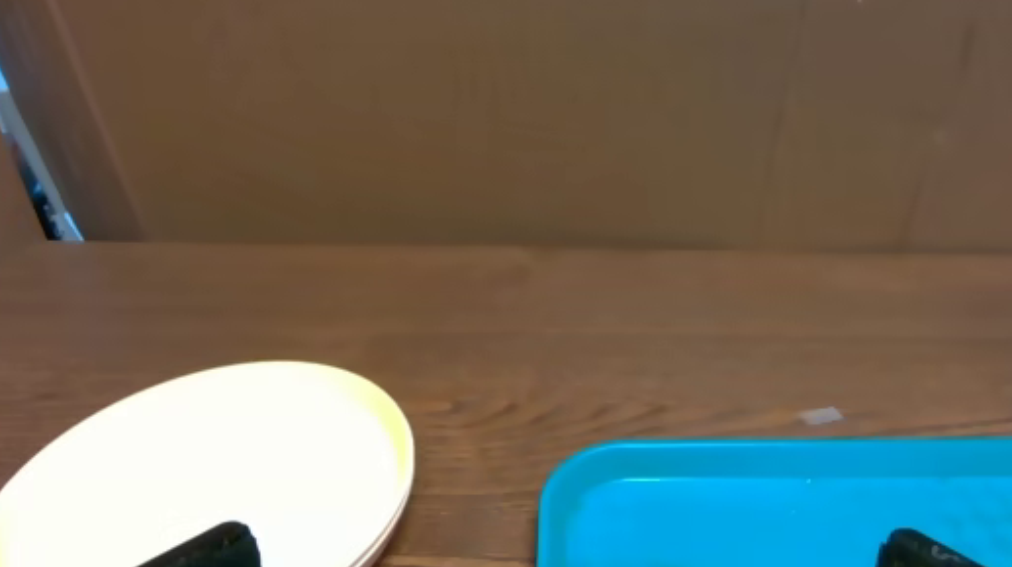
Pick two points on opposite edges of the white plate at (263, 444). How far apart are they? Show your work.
Actual size ≈ 18.5 cm
Opposite edges: (4, 488), (400, 513)
Size in pixels = √((400 - 4)² + (513 - 488)²) = 397 px
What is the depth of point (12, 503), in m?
0.287
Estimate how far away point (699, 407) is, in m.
0.401
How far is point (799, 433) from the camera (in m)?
0.379
